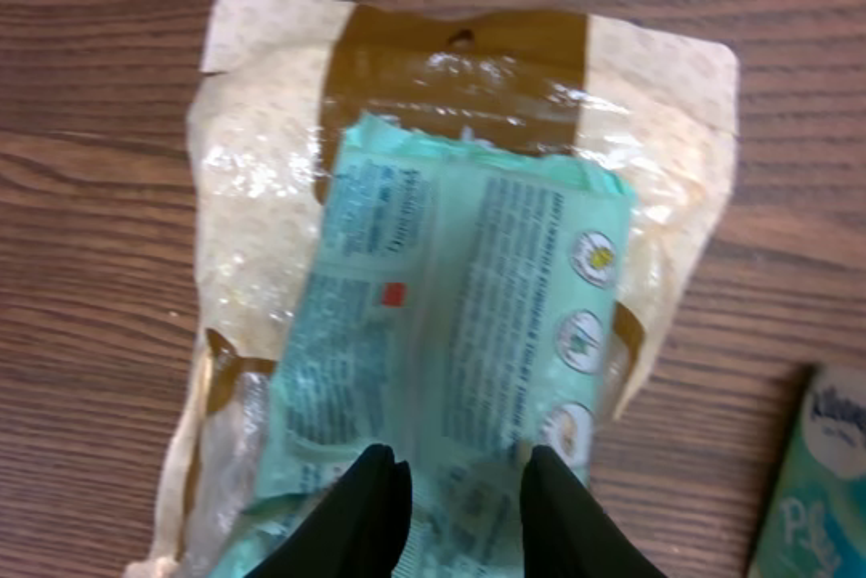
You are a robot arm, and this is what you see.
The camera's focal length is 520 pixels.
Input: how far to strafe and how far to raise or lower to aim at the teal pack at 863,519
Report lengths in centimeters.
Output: Right: 9.1 cm, then down: 2.2 cm
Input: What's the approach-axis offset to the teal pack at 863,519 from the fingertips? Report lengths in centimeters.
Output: Approx. 0.9 cm
